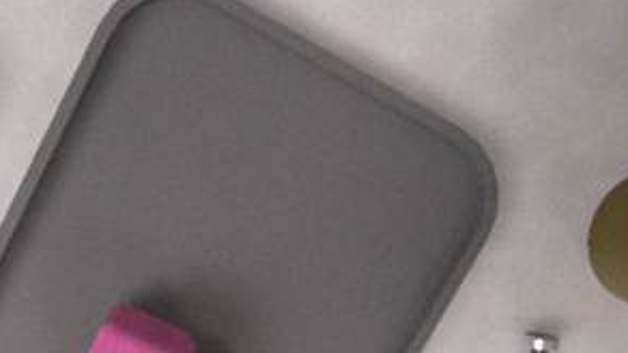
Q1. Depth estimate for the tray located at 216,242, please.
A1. ~19.4 cm.

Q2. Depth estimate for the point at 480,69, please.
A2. ~21.9 cm.

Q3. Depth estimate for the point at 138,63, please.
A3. ~18.9 cm.

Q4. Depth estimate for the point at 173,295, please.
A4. ~19.0 cm.

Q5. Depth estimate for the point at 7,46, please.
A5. ~18.2 cm.

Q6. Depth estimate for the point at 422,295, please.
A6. ~21.1 cm.

